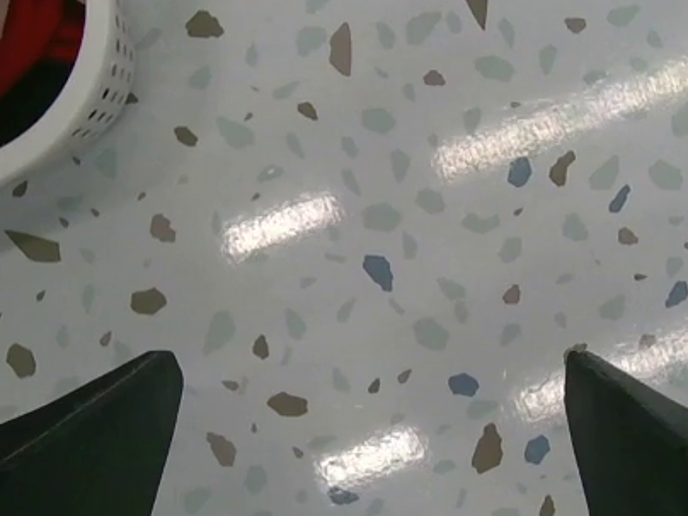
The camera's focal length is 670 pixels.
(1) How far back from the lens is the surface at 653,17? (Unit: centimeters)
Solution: That's 32.7 cm.
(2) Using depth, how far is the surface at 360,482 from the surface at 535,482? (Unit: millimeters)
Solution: Around 92 mm, point to point.
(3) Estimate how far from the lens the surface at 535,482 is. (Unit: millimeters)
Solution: The camera is 339 mm from the surface at 535,482.
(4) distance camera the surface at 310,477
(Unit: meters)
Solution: I'd say 0.352 m.
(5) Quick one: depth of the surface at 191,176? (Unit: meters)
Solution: Depth: 0.356 m.
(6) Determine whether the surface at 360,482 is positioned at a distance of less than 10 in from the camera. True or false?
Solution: false
